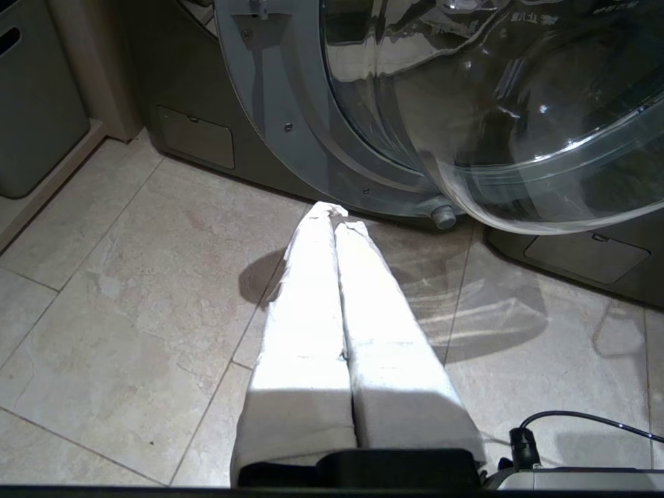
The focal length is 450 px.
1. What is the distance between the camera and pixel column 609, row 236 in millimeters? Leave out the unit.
770
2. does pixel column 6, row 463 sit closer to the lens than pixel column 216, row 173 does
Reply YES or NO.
YES
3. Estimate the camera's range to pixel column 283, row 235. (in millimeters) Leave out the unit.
883
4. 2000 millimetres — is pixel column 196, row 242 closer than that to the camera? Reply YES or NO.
YES
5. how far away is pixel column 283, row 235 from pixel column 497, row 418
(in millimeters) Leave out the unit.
487
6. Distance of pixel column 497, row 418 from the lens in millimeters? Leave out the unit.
736
